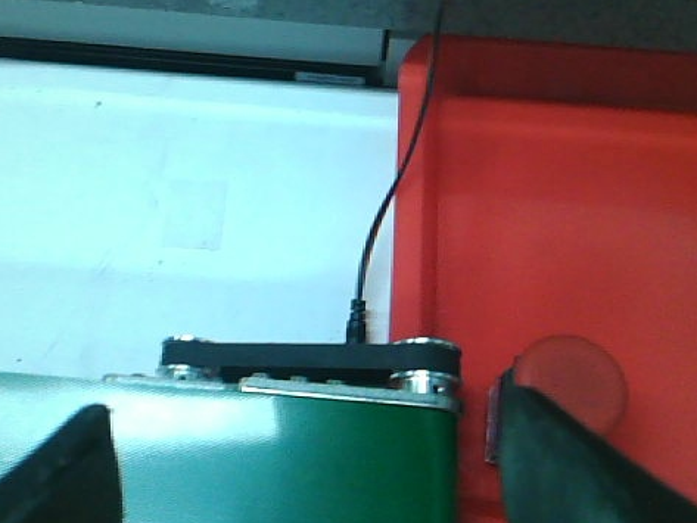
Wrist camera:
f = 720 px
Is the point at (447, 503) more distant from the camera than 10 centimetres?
Yes.
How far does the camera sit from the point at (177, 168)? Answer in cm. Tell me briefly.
Seen from the camera, the point at (177, 168) lies at a depth of 37.7 centimetres.
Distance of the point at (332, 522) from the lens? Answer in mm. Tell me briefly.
The point at (332, 522) has a depth from the camera of 239 millimetres.
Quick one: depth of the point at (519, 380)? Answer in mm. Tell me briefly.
In camera coordinates, the point at (519, 380) has a depth of 259 millimetres.
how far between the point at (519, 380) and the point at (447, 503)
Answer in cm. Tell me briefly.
The 3D distance between the point at (519, 380) and the point at (447, 503) comes to 4.9 centimetres.
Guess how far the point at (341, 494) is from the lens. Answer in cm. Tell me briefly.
The distance from the camera to the point at (341, 494) is 24.3 centimetres.
